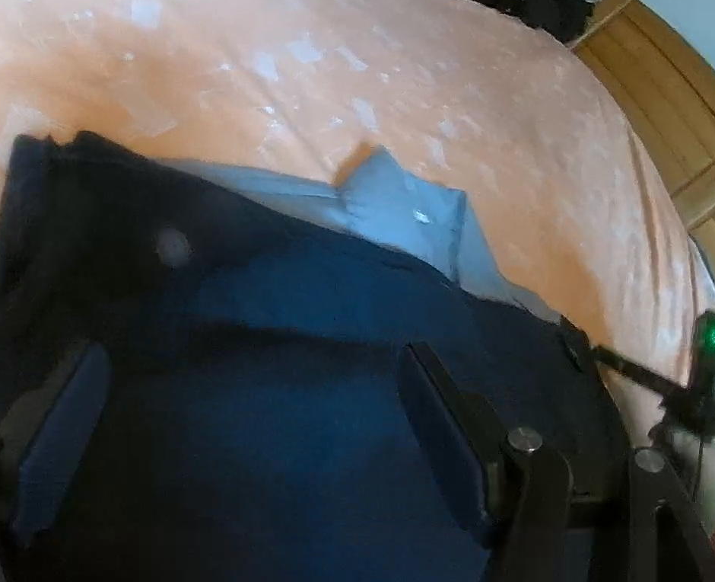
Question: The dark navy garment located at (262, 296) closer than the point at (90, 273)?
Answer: No

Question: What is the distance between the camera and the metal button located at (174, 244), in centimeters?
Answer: 18.3 cm, roughly.

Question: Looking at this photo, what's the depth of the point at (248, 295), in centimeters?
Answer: It's 19.8 cm away.

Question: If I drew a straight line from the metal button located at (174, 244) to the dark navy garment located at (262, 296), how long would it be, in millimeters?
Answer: ~44 mm

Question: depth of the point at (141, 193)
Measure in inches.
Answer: 7.1 in from the camera.

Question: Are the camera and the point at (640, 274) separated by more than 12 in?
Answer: Yes

